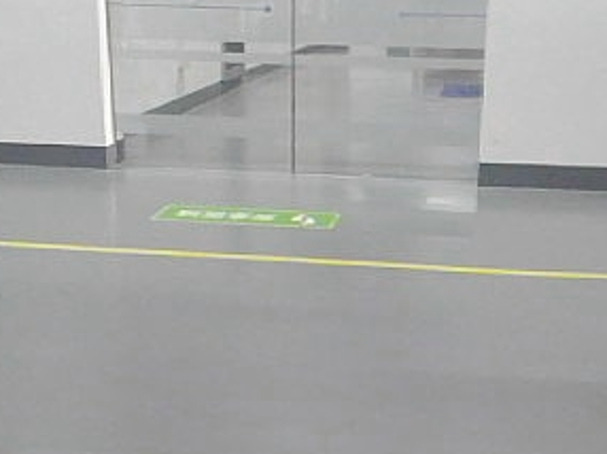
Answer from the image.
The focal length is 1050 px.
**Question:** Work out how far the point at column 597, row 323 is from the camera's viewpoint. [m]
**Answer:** Roughly 3.03 meters

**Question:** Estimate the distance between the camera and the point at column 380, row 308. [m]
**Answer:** Roughly 3.16 meters

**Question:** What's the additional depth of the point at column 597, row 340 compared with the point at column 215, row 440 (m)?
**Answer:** Roughly 0.59 meters

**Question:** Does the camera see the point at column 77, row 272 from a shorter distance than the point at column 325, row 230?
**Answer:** Yes

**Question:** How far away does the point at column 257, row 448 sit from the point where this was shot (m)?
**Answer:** Roughly 2.24 meters

